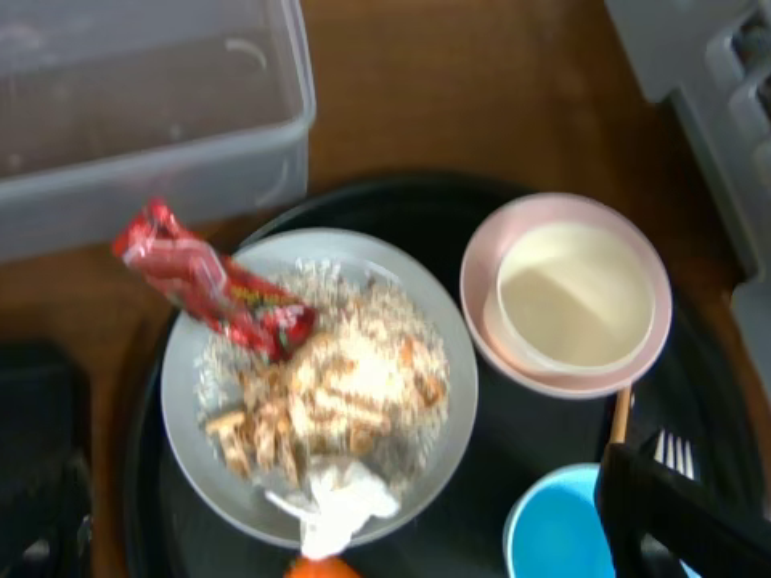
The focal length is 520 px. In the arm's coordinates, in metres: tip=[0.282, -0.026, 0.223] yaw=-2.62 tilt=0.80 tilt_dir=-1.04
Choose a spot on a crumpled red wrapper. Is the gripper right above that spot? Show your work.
Crumpled red wrapper: at (211, 289)
Going straight down, the gripper lands at: (349, 477)
Offset right in the image ≈ -0.062 m
Offset up in the image ≈ 0.079 m
Image right, in the arm's axes = (cos(yaw), sin(yaw)) = (cos(-2.62), sin(-2.62)) = (-0.867, -0.498)
Image up, in the arm's axes = (-sin(yaw), cos(yaw)) = (0.498, -0.867)
Move = offset right × image right + offset up × image up = -0.062 × (-0.867, -0.498) + 0.079 × (0.498, -0.867) = (0.093, -0.038) m
Target = tip + move = (0.282, -0.026) + (0.093, -0.038) = (0.375, -0.064) m
Distance to move = √(0.093² + (-0.038)²) = 0.100 m
Lined up (within 0.02 m)? 0.100 ≥ 0.02, so no
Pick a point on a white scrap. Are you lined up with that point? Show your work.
White scrap: at (333, 496)
Going straight down, the gripper lands at: (349, 477)
Offset right in the image ≈ -0.009 m
Offset up in the image ≈ -0.010 m
Image right, in the arm's axes = (cos(yaw), sin(yaw)) = (cos(-2.62), sin(-2.62)) = (-0.867, -0.498)
Image up, in the arm's axes = (-sin(yaw), cos(yaw)) = (0.498, -0.867)
Move = offset right × image right + offset up × image up = -0.009 × (-0.867, -0.498) + (-0.010) × (0.498, -0.867) = (0.003, 0.013) m
Target = tip + move = (0.282, -0.026) + (0.003, 0.013) = (0.285, -0.013) m
Distance to move = √(0.003² + 0.013²) = 0.013 m
Lined up (within 0.02 m)? 0.013 < 0.02, so yes
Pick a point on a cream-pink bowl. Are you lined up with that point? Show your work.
Cream-pink bowl: at (479, 305)
Going straight down, the gripper lands at: (349, 477)
Offset right in the image ≈ 0.075 m
Offset up in the image ≈ 0.094 m
Image right, in the arm's axes = (cos(yaw), sin(yaw)) = (cos(-2.62), sin(-2.62)) = (-0.867, -0.498)
Image up, in the arm's axes = (-sin(yaw), cos(yaw)) = (0.498, -0.867)
Move = offset right × image right + offset up × image up = 0.075 × (-0.867, -0.498) + 0.094 × (0.498, -0.867) = (-0.018, -0.119) m
Target = tip + move = (0.282, -0.026) + (-0.018, -0.119) = (0.264, -0.145) m
Distance to move = √((-0.018)² + (-0.119)²) = 0.120 m
Lined up (within 0.02 m)? 0.120 ≥ 0.02, so no
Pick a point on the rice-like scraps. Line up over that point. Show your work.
Rice-like scraps: at (363, 378)
Going straight down, the gripper lands at: (349, 477)
Offset right in the image ≈ 0.008 m
Offset up in the image ≈ 0.056 m
Image right, in the arm's axes = (cos(yaw), sin(yaw)) = (cos(-2.62), sin(-2.62)) = (-0.867, -0.498)
Image up, in the arm's axes = (-sin(yaw), cos(yaw)) = (0.498, -0.867)
Move = offset right × image right + offset up × image up = 0.008 × (-0.867, -0.498) + 0.056 × (0.498, -0.867) = (0.021, -0.053) m
Target = tip + move = (0.282, -0.026) + (0.021, -0.053) = (0.303, -0.079) m
Distance to move = √(0.021² + (-0.053)²) = 0.057 m
Lined up already (within 0.02 m)? 0.057 ≥ 0.02, so no
